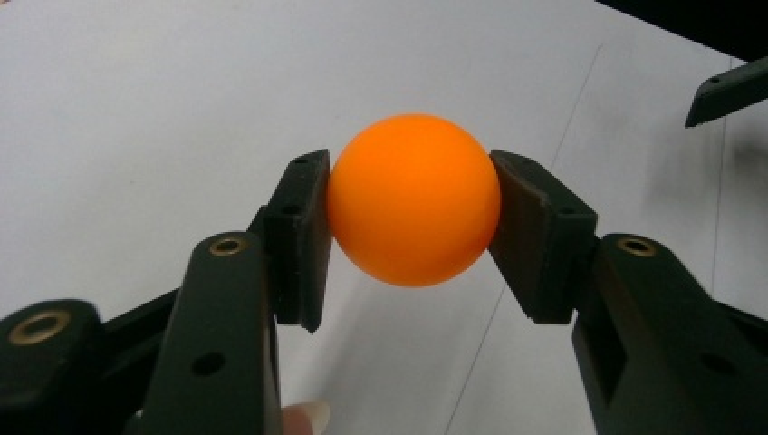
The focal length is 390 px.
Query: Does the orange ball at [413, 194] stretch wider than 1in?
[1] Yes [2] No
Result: [1] Yes
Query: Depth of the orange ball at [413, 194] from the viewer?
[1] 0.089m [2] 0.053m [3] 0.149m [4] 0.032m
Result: [1] 0.089m
